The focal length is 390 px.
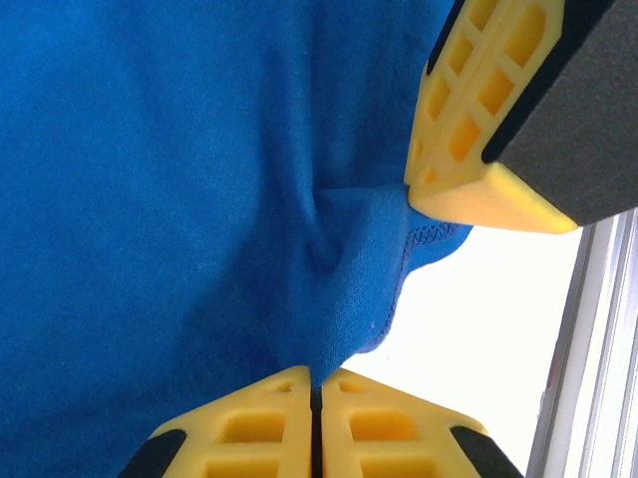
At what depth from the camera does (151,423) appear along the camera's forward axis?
98 millimetres

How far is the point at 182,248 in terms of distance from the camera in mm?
105

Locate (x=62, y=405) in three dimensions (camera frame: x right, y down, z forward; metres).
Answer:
(-0.058, 0.038, 0.090)

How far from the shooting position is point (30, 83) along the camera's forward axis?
3.56 inches

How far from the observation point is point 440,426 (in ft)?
0.209

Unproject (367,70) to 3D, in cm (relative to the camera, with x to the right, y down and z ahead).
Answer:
(1.8, -5.8, 13.3)

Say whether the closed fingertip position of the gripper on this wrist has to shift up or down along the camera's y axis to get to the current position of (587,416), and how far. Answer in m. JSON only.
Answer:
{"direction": "down", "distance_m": 0.052}

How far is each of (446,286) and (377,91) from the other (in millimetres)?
77

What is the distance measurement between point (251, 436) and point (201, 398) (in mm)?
38

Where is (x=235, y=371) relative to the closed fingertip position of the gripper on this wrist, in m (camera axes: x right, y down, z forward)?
(-0.022, 0.002, 0.016)

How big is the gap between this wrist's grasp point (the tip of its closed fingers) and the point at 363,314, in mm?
21

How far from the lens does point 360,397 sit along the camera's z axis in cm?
7.4

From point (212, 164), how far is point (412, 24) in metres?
0.093

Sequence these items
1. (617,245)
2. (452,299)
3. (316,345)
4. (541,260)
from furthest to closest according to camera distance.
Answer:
(617,245), (541,260), (452,299), (316,345)

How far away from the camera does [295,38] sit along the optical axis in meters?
0.123

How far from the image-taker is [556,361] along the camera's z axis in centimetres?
19.0

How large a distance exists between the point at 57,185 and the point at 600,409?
0.250 m

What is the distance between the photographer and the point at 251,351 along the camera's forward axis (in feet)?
0.364

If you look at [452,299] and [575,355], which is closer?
[452,299]

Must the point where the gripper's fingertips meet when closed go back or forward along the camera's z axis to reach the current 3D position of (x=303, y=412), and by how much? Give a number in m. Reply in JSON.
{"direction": "back", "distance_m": 0.024}

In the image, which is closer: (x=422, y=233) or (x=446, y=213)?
(x=446, y=213)

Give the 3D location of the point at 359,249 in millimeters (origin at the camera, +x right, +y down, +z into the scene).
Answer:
(12, 2, 100)

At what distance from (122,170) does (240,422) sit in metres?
0.068

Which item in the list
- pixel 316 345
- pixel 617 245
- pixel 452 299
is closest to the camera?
pixel 316 345

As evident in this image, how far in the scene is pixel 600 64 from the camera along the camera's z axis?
0.061m
